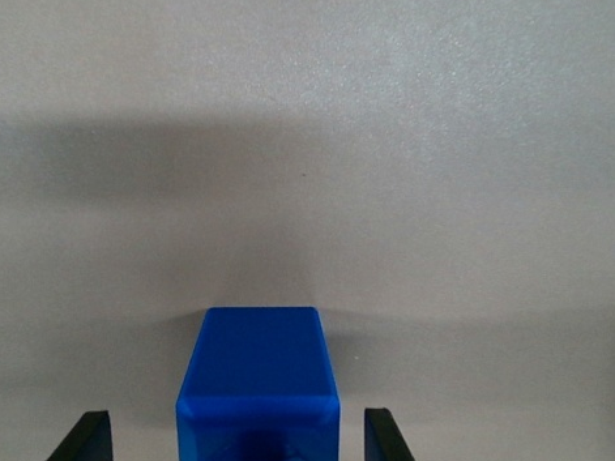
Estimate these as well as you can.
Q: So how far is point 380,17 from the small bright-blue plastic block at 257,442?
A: around 147 millimeters
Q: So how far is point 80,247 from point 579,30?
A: around 204 millimeters
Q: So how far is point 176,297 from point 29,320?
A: around 63 millimeters
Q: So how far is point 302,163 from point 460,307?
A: around 87 millimeters
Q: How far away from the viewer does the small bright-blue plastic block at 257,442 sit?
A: around 138 millimeters
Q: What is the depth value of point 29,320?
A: around 199 millimeters
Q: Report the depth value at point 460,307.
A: around 208 millimeters
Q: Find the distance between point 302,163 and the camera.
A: around 192 millimeters
